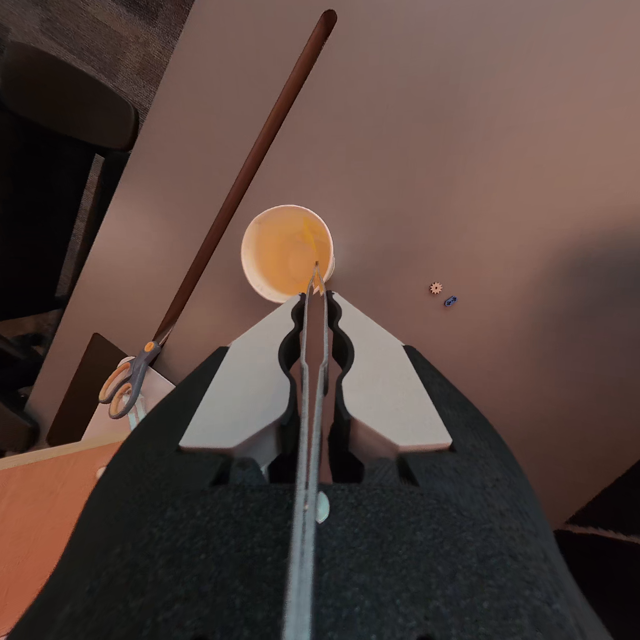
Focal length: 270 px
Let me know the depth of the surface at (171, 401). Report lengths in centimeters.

Around 7.5 cm.

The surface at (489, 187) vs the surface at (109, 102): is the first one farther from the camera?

No.

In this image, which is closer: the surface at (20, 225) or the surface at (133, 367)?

The surface at (133, 367).

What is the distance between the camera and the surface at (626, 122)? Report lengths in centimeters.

Around 27.3 cm.

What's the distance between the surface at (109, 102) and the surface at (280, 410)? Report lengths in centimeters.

Around 52.1 cm.

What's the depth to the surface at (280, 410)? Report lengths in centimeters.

Around 7.2 cm.

